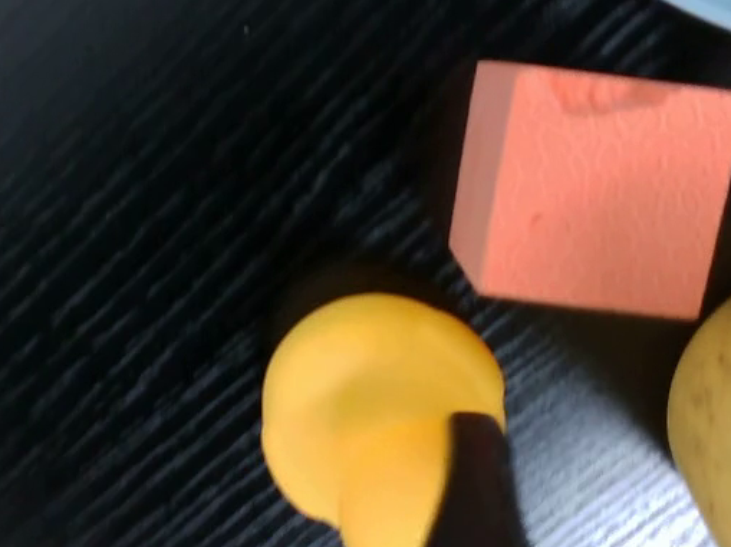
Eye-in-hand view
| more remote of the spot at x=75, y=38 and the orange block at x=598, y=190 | the spot at x=75, y=38 |
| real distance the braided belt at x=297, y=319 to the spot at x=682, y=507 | braided belt not visible |
